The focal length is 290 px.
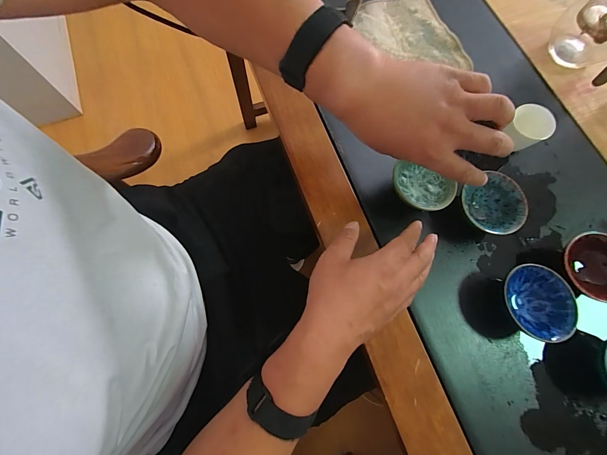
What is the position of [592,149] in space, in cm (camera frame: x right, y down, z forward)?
(42.5, -11.4, 43.2)

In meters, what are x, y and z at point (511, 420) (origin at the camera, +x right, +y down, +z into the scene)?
(0.231, 0.215, 0.327)

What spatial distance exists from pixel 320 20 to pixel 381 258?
0.213 meters

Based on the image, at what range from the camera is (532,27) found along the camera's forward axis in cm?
49.1

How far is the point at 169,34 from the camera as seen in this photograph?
1217 millimetres

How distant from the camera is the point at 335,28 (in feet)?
0.791

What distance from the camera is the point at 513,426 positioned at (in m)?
0.325

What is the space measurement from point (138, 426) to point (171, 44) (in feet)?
4.580

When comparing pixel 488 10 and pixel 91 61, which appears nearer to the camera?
pixel 488 10

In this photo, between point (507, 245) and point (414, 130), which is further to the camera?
point (507, 245)

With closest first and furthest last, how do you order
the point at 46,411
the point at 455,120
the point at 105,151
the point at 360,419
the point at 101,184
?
the point at 46,411, the point at 455,120, the point at 101,184, the point at 105,151, the point at 360,419

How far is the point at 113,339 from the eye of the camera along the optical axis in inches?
10.79

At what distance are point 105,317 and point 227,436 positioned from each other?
156 millimetres

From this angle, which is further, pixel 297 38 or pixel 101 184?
pixel 101 184

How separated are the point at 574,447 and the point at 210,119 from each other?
1356 mm

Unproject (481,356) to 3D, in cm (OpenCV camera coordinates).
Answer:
(21.1, 15.2, 34.6)

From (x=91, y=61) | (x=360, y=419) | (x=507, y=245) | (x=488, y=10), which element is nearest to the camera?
(x=507, y=245)

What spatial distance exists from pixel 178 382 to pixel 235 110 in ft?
3.673

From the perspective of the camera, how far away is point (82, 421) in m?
0.222

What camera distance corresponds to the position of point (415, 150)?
27.6 cm

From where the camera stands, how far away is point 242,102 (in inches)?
46.44

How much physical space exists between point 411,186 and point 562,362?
0.285 meters

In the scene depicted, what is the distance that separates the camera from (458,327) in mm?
357
